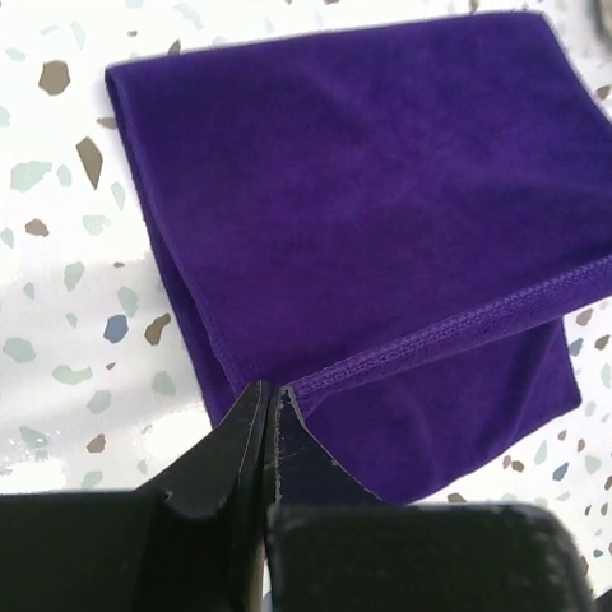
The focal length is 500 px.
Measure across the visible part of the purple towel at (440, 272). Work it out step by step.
Real span ~ 30.8 cm
Opposite edges: (372, 30), (492, 457)
Apparent span = sqrt((492 - 372)**2 + (457 - 30)**2) = 444 px
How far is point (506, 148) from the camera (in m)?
0.31
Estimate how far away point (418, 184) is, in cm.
29.7
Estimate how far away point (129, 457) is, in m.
0.28
